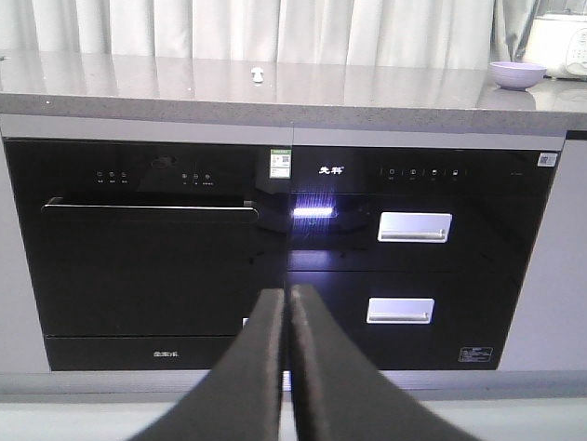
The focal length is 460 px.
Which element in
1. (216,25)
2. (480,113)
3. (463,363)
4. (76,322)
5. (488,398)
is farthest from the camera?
(216,25)

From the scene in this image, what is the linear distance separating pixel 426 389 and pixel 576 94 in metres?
0.861

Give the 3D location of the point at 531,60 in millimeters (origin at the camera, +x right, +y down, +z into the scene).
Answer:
(735, -497, 1452)

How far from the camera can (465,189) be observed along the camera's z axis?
3.456ft

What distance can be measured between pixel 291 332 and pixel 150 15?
5.033 ft

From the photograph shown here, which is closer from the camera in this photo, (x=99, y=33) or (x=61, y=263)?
(x=61, y=263)

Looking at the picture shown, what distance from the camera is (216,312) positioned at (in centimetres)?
115.5

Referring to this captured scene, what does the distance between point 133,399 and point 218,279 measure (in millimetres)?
452

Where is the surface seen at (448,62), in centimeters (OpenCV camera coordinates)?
(51.4, -52.3, 155.0)

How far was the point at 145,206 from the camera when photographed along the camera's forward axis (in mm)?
1002

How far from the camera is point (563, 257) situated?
1.120 meters

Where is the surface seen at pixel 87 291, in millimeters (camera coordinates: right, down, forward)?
(-480, 166, 1094)

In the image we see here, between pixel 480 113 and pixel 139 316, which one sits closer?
pixel 480 113

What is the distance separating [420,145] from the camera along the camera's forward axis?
996 mm

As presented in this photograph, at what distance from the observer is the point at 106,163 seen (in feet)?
3.161

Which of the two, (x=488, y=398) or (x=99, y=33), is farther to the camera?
(x=99, y=33)

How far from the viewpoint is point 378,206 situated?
1.058m

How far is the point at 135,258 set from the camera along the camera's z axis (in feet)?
3.488

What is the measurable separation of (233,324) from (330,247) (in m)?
0.317

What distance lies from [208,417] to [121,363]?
4.144ft

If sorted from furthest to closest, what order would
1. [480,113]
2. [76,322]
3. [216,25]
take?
[216,25]
[76,322]
[480,113]

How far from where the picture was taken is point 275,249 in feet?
3.572

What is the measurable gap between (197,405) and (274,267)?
104.3 cm
